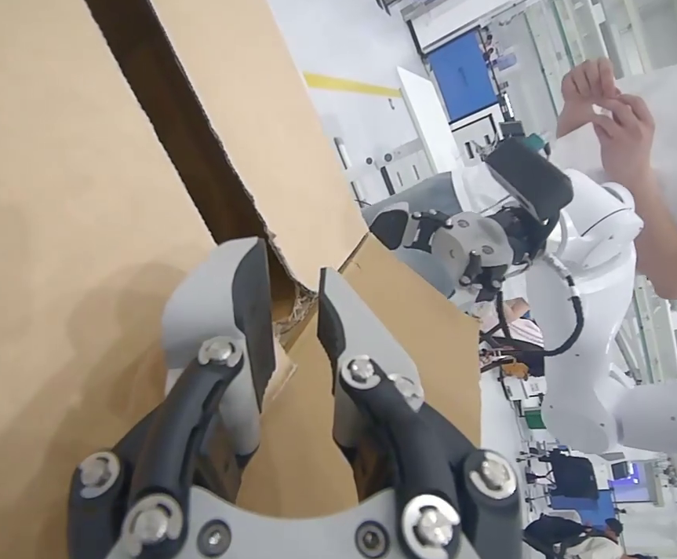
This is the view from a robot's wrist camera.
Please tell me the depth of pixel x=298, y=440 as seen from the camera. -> About 15.3 cm
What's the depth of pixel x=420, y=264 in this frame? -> About 38.5 cm
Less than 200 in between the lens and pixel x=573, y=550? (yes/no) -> Yes
